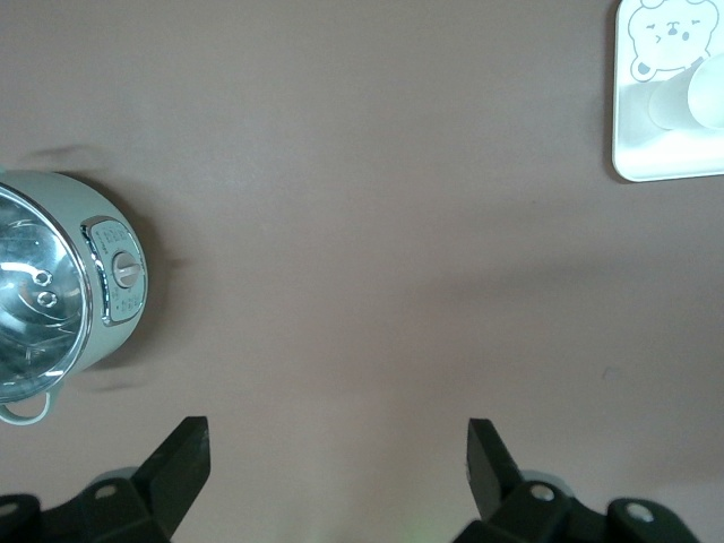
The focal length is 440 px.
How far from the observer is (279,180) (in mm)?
547

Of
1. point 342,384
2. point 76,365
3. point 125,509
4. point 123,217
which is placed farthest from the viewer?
point 342,384

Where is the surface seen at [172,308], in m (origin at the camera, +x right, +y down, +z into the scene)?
(-0.257, 0.042, 0.581)

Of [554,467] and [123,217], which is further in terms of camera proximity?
[554,467]

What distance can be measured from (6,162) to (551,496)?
0.690 meters

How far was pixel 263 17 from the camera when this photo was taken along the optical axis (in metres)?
0.509

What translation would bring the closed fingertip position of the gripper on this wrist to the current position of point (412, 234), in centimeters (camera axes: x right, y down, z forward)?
(7.0, -11.5, 39.5)

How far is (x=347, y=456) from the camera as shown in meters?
0.624

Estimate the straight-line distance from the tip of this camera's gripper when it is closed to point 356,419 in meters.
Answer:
0.468

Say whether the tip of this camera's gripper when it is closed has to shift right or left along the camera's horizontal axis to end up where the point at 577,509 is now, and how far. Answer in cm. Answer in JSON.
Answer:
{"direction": "right", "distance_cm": 6.1}

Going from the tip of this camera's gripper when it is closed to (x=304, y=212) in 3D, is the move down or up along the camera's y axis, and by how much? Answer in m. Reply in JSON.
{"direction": "up", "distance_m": 0.144}

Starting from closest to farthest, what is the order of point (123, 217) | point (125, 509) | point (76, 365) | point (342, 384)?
1. point (125, 509)
2. point (76, 365)
3. point (123, 217)
4. point (342, 384)

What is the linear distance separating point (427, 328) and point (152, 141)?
421 millimetres

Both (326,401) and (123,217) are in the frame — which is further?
(326,401)

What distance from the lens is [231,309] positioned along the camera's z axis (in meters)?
0.581

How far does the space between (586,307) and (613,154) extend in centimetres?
19.6

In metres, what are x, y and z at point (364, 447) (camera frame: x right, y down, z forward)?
(-0.001, 0.243, 0.620)

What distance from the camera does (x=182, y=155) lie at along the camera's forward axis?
0.541 meters

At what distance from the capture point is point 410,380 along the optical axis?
1.968 ft

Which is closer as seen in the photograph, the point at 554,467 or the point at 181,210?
the point at 181,210

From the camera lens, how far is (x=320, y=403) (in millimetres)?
607

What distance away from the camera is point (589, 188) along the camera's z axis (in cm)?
54.7

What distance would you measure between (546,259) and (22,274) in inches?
25.29

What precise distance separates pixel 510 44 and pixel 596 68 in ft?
0.353

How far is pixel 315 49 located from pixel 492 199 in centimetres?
28.1

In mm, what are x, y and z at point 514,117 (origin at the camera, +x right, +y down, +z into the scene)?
(181, -194, 530)

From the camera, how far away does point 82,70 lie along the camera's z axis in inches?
20.55
